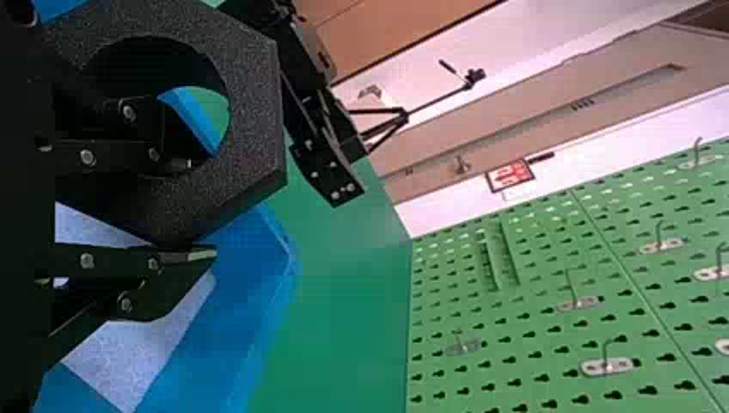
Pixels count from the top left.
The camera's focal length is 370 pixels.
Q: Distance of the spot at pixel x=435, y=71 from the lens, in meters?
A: 2.645 m.
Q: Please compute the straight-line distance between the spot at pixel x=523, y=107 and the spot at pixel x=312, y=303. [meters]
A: 1.754 m.
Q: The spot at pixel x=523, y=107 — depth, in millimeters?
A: 1922 mm.
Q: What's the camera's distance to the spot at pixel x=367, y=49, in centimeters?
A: 261.8 cm.
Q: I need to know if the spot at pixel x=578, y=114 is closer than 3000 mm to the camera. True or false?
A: True.
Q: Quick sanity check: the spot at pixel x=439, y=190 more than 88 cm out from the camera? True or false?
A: True.
